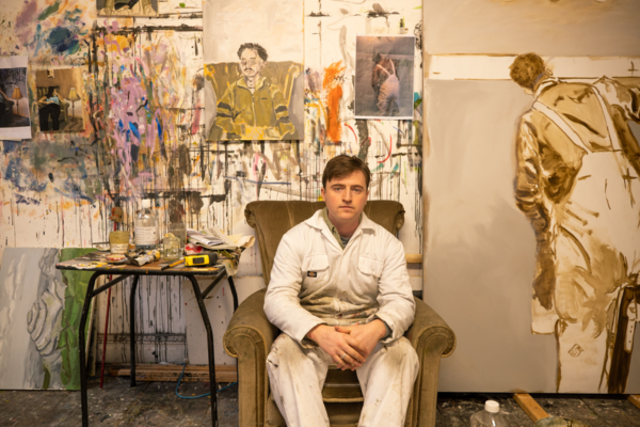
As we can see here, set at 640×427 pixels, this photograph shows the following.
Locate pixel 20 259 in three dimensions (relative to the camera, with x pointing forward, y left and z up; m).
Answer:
(2.29, 1.77, -0.27)

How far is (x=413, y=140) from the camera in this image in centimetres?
223

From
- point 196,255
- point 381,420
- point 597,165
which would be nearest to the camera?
point 381,420

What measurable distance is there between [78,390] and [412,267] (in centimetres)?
201

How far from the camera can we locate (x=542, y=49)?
6.68 ft

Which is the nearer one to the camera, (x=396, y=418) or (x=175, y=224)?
(x=396, y=418)

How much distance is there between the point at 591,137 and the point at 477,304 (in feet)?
3.50

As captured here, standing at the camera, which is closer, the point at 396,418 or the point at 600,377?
the point at 396,418

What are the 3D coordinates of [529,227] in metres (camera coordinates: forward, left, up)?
(2.07, -1.12, -0.08)

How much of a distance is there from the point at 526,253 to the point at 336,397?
133 cm

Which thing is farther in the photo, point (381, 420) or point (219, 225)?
point (219, 225)

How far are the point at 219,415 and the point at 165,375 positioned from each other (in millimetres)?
502

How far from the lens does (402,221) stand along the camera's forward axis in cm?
204

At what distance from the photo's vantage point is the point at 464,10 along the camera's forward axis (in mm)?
2057

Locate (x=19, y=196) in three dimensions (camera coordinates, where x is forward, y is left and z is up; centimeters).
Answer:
(231, 179, 10)

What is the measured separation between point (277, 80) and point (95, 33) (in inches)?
43.2

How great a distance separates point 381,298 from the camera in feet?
5.37

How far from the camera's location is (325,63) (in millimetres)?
2195

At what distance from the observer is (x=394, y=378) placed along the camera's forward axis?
1.31 meters

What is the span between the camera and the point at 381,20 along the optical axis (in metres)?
2.17

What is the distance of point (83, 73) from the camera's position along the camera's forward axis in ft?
7.39

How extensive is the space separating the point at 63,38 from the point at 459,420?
298 centimetres

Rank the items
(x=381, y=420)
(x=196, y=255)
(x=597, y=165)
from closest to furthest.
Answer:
1. (x=381, y=420)
2. (x=196, y=255)
3. (x=597, y=165)
